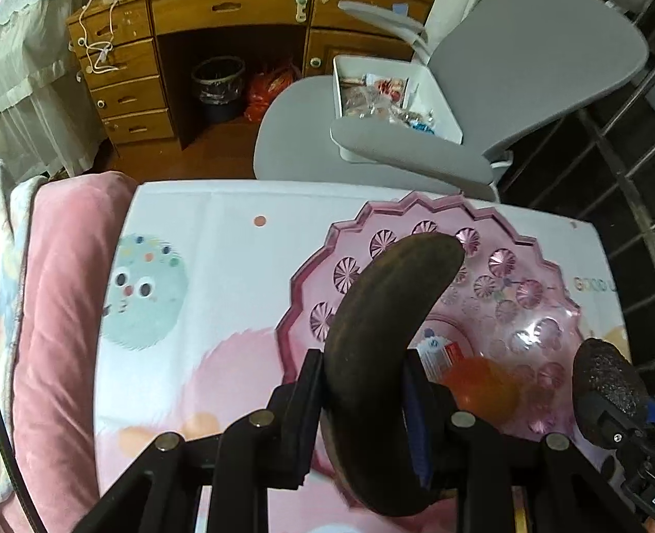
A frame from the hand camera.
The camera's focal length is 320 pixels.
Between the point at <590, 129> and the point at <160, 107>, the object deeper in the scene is the point at <160, 107>.
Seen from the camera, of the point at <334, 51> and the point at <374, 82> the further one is the point at <334, 51>.
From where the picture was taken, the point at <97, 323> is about 16.9 in away.
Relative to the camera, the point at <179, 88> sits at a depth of 39.8 in.
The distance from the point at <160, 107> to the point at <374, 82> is 31.6 in.
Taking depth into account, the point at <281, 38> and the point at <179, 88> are 18.2 in apart.
